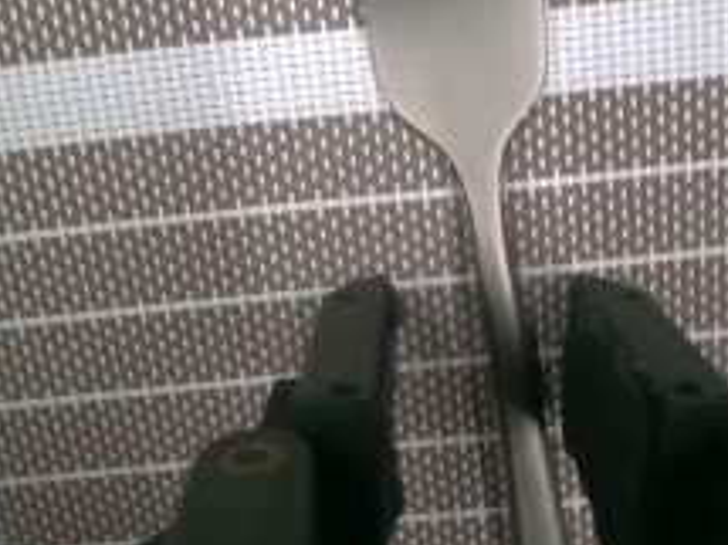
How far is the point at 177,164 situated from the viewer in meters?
0.107

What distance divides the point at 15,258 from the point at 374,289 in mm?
54

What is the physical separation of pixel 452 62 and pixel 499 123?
0.035 ft

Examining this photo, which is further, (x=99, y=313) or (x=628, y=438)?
(x=99, y=313)

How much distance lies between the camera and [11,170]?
0.109 meters

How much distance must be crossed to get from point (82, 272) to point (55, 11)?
3.6cm

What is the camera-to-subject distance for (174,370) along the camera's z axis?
11.5 centimetres

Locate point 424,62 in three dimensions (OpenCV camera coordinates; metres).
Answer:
(0.008, -0.028, 0.100)

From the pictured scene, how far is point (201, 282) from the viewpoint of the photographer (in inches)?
4.38

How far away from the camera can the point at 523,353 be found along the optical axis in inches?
3.66

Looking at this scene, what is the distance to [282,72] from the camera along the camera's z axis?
0.338ft

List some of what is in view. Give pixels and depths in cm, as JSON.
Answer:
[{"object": "brown-and-white striped mat", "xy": [120, 225], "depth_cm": 11.0}]

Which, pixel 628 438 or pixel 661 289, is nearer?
pixel 628 438

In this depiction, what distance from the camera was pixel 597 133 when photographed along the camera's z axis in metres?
0.103

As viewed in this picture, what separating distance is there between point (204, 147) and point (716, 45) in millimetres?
73

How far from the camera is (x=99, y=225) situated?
0.361ft

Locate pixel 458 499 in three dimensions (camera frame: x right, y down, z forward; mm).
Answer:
(16, 37, 118)

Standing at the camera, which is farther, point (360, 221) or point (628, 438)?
point (360, 221)
